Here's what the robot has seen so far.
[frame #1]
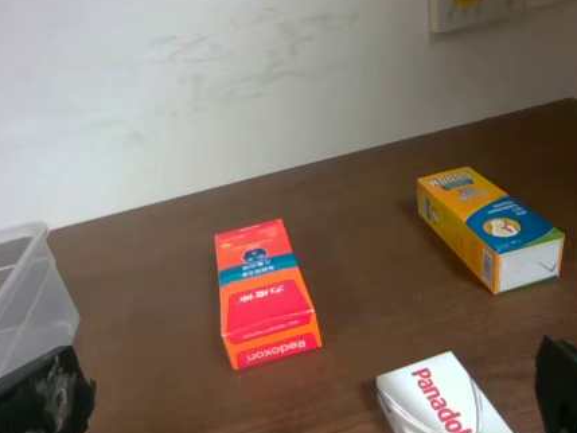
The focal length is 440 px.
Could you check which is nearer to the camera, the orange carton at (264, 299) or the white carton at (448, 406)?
The white carton
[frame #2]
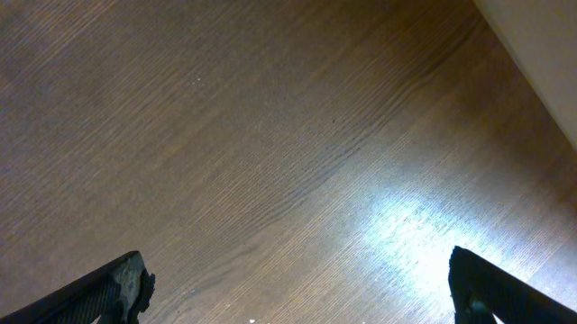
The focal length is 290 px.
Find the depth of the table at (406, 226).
Approximately 34.6 centimeters
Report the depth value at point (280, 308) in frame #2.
Approximately 33.2 centimeters
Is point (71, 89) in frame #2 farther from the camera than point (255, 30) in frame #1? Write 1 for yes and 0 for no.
0
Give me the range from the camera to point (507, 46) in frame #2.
Approximately 34.4 centimeters
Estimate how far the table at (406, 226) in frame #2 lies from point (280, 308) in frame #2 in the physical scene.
Approximately 17.5 centimeters
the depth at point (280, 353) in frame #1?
Approximately 32.7 centimeters
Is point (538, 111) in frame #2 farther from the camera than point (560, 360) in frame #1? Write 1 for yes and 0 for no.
1
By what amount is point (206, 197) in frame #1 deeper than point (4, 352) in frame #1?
Approximately 32.9 centimeters
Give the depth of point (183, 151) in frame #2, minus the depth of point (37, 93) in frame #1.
-24.5 centimeters
